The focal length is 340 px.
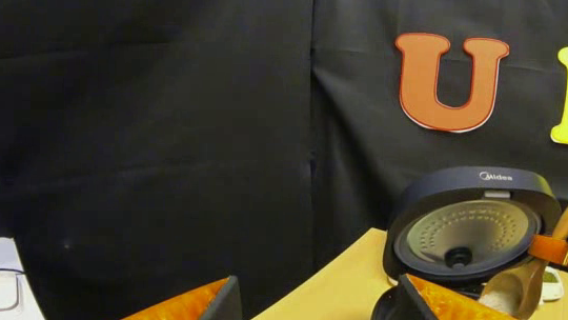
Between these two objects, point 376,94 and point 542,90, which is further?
point 376,94

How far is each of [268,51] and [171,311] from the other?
840 mm

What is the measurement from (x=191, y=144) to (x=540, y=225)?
733 mm

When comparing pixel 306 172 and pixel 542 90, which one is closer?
pixel 542 90

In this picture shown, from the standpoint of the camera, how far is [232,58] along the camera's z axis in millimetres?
804

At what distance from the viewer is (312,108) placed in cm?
101.3

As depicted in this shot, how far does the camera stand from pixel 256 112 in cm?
88.2

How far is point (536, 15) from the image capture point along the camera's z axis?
59.7cm

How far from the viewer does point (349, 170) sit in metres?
1.006

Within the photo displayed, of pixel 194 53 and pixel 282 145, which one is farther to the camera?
pixel 282 145

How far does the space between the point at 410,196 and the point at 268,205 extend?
673 millimetres

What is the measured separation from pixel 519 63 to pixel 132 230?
107.5cm

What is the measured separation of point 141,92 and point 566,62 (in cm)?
103.0

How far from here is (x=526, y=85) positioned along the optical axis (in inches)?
26.14

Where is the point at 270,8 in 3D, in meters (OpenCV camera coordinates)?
(-0.047, -0.459, 0.824)

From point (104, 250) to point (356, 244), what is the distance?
0.621 meters

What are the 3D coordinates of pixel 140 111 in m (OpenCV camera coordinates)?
(-0.328, -0.119, 0.706)

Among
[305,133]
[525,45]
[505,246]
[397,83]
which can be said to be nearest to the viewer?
[505,246]

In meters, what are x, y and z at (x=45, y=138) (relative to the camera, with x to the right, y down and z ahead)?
(-0.518, -0.041, 0.589)

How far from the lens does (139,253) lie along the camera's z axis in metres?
0.770

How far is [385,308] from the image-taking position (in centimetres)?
39.9

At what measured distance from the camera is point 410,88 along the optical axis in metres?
0.849

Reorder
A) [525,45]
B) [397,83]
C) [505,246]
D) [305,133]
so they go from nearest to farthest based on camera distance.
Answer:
[505,246]
[525,45]
[397,83]
[305,133]
